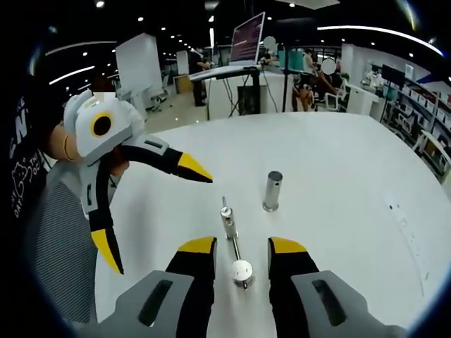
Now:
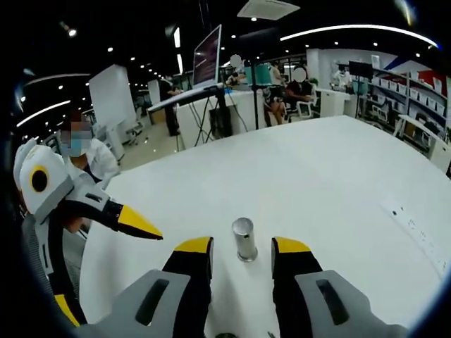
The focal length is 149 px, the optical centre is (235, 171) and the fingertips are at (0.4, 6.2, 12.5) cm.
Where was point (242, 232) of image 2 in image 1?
[275, 180]
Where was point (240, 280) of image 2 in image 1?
[261, 227]
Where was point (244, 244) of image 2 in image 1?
[273, 193]
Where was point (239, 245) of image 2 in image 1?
[267, 193]
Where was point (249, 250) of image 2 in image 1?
[273, 201]
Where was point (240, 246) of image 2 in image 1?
[268, 195]
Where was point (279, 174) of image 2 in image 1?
[302, 152]
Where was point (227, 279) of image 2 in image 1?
[250, 225]
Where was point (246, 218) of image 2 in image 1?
[278, 172]
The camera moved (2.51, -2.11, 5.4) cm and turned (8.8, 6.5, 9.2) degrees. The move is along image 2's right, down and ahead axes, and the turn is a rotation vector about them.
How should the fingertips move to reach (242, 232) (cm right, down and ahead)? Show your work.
Match in image 1: (275, 180)
Lens distortion: too large to triangulate
Estimated depth ≈ 12.5 cm
Right of the camera ≈ 0.6 cm
Down from the camera ≈ 5.5 cm
Offset = (right, down, depth) - fingertips = (0.6, 5.5, 12.5) - (0.4, 6.2, 12.5) = (0.2, -0.7, 0.0) cm
Would the fingertips close on that exact spot? yes
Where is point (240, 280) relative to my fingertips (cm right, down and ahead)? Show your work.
Match in image 1: (261, 227)
Lens distortion: too large to triangulate
Estimated depth ≈ 13.6 cm
Right of the camera ≈ 0.6 cm
Down from the camera ≈ 12.3 cm
Offset = (right, down, depth) - fingertips = (0.6, 12.3, 13.6) - (0.4, 6.2, 12.5) = (0.2, 6.1, 1.1) cm
Would the fingertips close on that exact spot? no
